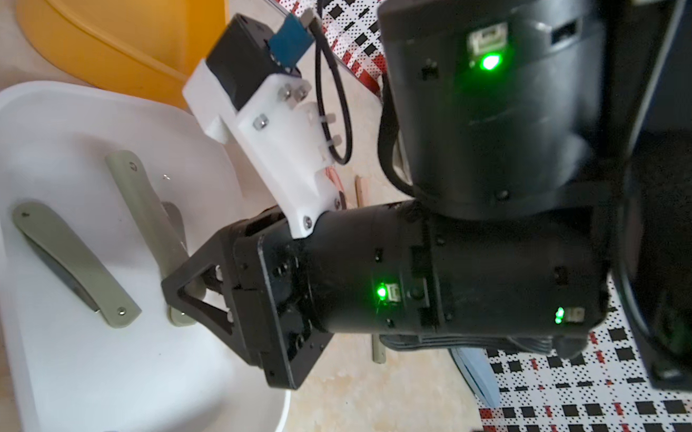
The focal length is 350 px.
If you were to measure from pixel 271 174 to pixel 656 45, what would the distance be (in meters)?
0.121

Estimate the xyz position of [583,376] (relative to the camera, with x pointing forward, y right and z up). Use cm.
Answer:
(68.0, 41.3, -27.0)

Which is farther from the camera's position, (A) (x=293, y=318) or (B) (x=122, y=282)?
(B) (x=122, y=282)

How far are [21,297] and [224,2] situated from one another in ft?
1.003

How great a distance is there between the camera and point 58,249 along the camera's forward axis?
0.207 metres

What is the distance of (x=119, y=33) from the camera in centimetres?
31.5

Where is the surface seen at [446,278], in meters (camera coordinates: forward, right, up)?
(0.135, 0.035, -0.022)

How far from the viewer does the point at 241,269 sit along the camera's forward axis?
13.9cm

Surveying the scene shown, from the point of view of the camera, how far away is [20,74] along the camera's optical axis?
0.766 feet

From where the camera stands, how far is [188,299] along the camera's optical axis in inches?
7.34

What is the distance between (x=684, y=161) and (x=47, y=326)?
294mm

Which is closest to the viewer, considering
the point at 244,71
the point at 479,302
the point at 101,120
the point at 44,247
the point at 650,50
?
the point at 650,50

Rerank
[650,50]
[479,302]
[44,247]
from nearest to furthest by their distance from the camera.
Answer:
[650,50] < [479,302] < [44,247]

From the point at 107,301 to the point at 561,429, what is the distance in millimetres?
776

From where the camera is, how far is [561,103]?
94 mm

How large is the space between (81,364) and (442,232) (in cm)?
23.2

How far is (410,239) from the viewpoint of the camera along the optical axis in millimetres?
144

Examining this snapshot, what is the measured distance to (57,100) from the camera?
0.199 m

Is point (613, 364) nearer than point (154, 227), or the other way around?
point (154, 227)

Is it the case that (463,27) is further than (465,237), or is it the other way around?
(465,237)

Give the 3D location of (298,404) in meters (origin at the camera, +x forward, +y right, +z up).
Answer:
(0.340, -0.048, -0.179)

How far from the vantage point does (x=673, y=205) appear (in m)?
0.102

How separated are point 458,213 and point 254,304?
8.3 centimetres
